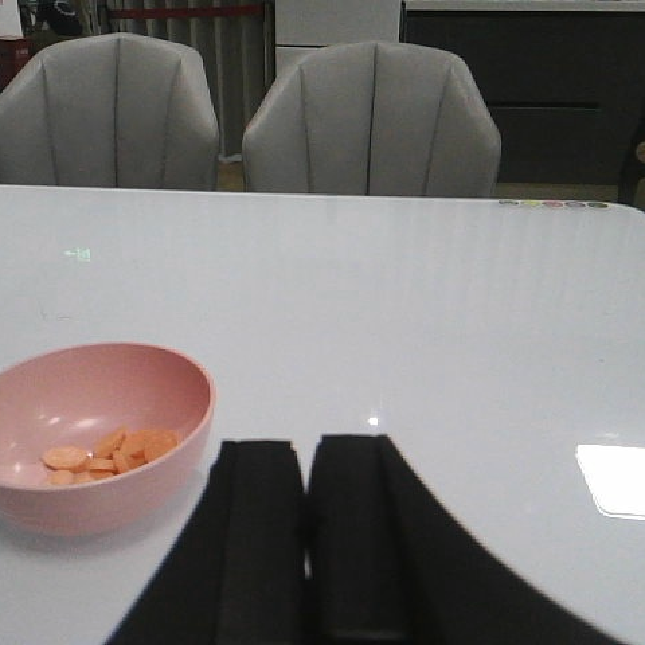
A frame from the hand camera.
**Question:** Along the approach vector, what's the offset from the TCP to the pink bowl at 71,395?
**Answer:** 10.3 inches

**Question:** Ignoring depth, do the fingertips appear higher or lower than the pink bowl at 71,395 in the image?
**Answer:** lower

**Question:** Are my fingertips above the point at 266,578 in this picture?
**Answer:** yes

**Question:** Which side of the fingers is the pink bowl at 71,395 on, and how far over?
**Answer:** left by 5.5 inches

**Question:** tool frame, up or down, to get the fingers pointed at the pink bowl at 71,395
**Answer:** down

